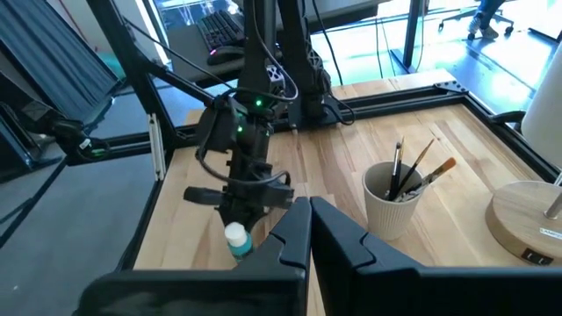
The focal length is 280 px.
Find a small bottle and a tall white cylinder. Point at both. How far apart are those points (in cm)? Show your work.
Small bottle: pixel (239, 237), depth ≈ 43.1 cm
Tall white cylinder: pixel (541, 125), depth ≈ 31.3 cm
Gap across the image ≈ 38.9 cm
Depth gap = 43.1 − 31.3 = 11.8 cm
Total distance = √(gap across the image² + depth gap²) = √(38.9² + 11.8²) = 40.7 cm
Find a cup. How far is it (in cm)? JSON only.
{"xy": [389, 214], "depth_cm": 39.5}
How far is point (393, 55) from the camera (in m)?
2.84
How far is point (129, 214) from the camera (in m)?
1.74
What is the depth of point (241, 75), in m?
0.44
